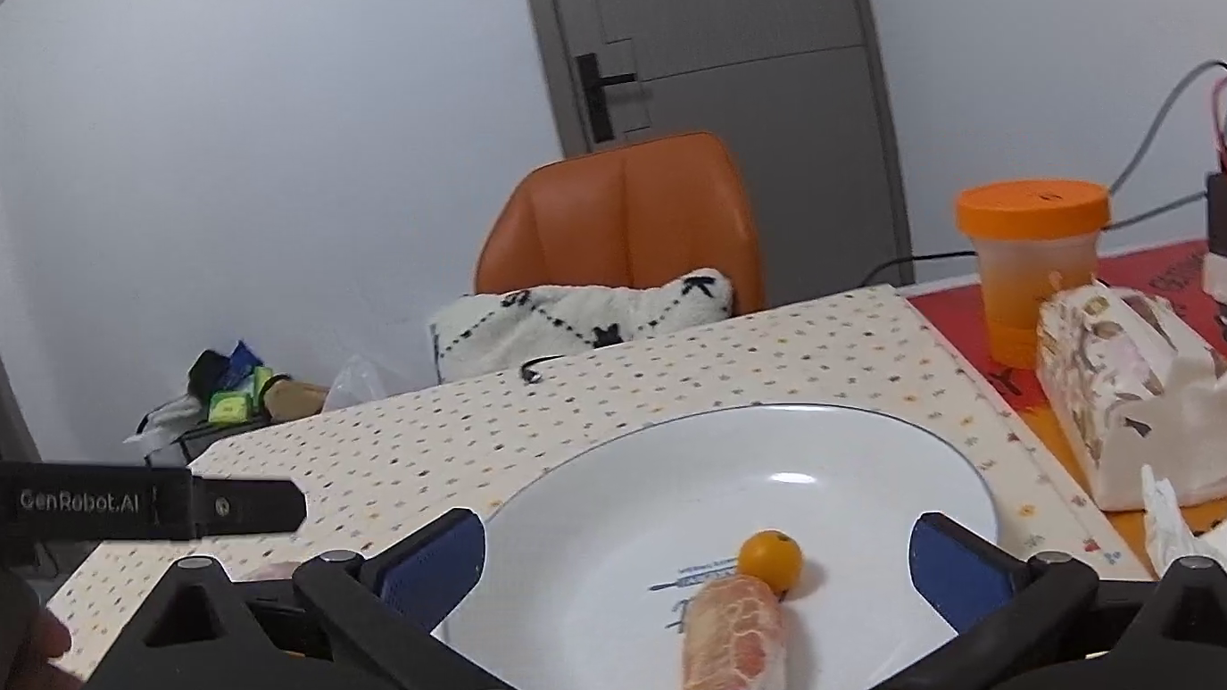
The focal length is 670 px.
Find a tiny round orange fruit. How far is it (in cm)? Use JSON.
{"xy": [769, 559], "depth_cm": 23.9}
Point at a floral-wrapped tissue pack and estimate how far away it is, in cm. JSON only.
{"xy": [1139, 392], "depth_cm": 22.8}
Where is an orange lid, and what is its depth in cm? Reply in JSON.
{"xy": [1033, 211], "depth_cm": 33.9}
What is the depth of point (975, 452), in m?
0.305
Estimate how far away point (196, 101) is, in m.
1.494
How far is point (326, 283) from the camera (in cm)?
173.0
